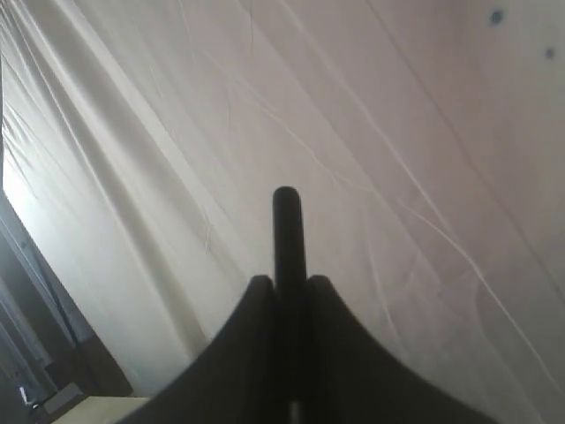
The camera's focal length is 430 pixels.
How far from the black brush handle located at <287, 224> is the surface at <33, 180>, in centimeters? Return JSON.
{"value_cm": 159.8}

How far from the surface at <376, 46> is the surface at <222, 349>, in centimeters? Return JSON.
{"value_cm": 33.8}

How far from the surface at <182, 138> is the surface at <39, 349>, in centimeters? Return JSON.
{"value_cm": 298.9}

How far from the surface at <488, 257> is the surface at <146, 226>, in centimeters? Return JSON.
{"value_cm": 72.1}

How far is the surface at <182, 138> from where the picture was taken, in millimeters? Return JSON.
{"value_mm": 652}

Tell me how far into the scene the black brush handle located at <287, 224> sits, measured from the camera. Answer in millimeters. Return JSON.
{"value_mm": 117}

